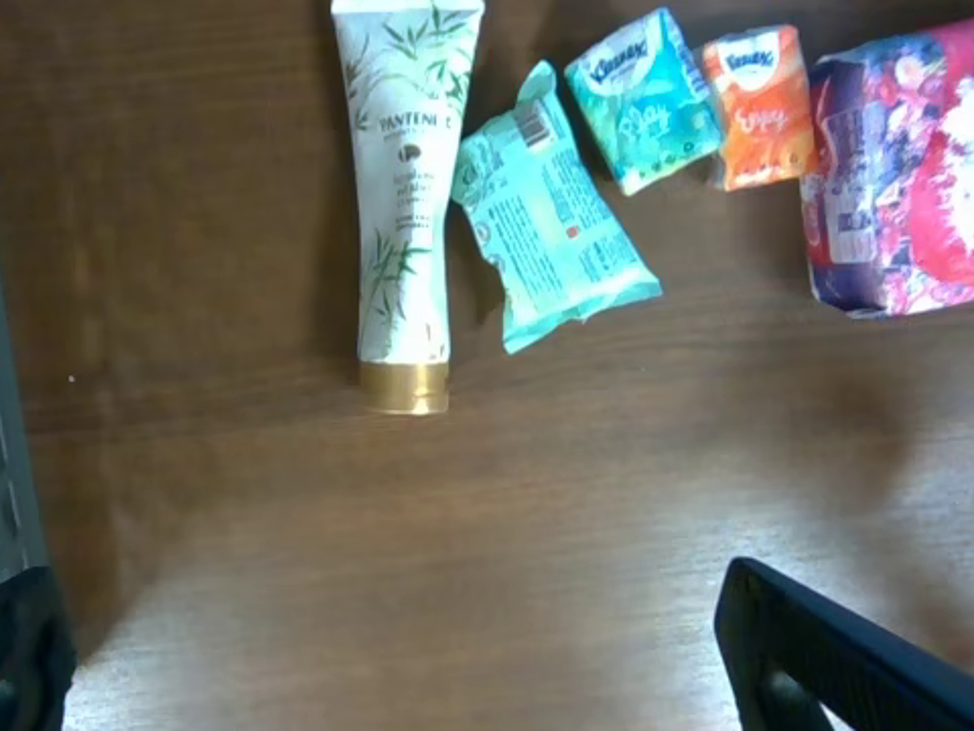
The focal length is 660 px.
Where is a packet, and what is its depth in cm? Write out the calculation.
Location: (554, 244)
Edge pixels: (487, 123), (583, 319)
Size in the image = sqrt((583 - 487)^2 + (319 - 123)^2) = 218 px
Actual size: about 11.1 cm
Distance = focal length * actual size / size in the image = 660 * 11.1 / 218 = 33.6 cm
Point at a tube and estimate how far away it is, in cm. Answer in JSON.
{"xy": [406, 39], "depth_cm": 32.2}
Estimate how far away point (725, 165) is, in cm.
33.9
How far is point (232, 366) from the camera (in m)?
0.379
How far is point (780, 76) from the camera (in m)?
0.332
